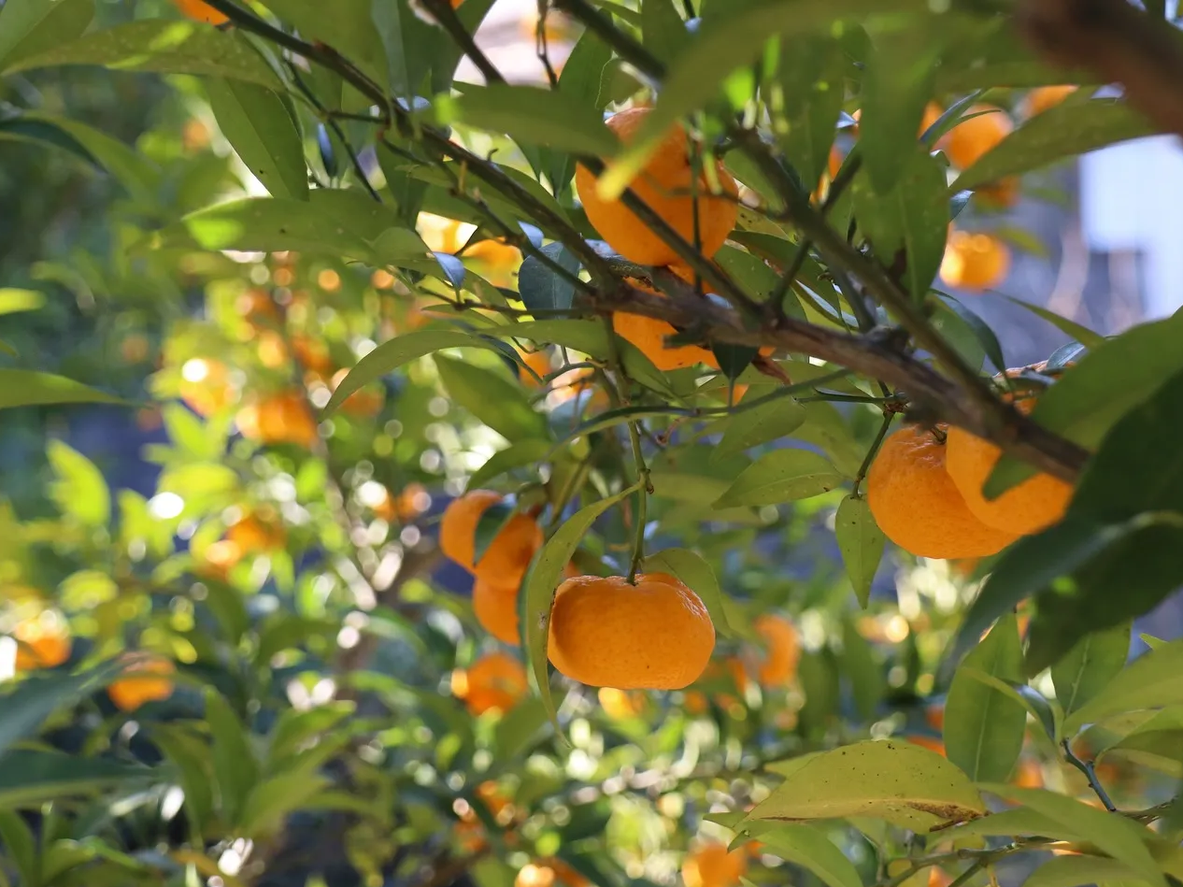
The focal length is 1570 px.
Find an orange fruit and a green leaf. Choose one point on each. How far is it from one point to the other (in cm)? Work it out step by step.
Orange fruit: at (630, 633), depth ≈ 54.9 cm
Green leaf: at (156, 51), depth ≈ 50.1 cm
Gap across the image ≈ 24.5 cm
Depth gap = 54.9 - 50.1 = 4.8 cm
Straight-line distance = √(gap across the image² + depth gap²) = √(24.5² + 4.8²) = 25.0 cm
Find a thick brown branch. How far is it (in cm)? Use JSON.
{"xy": [861, 362], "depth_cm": 44.1}
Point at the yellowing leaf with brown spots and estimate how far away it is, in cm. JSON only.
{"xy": [877, 787], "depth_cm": 52.9}
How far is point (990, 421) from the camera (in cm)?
41.5
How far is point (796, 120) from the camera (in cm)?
45.4
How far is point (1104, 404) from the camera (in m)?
0.426
